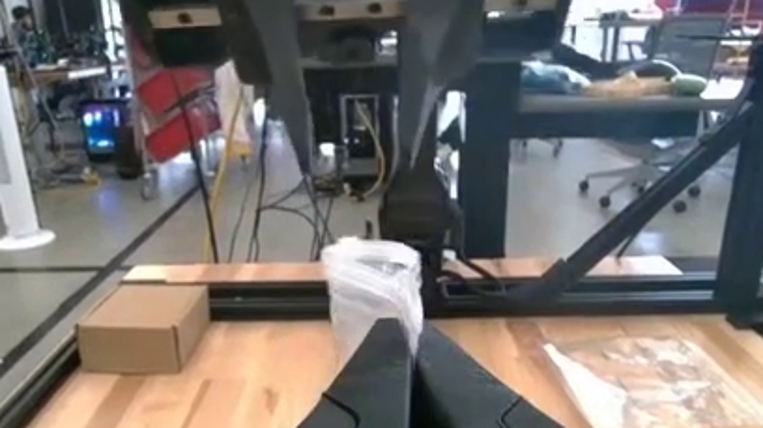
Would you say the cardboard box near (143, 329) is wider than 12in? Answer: no
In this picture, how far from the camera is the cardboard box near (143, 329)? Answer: 60cm
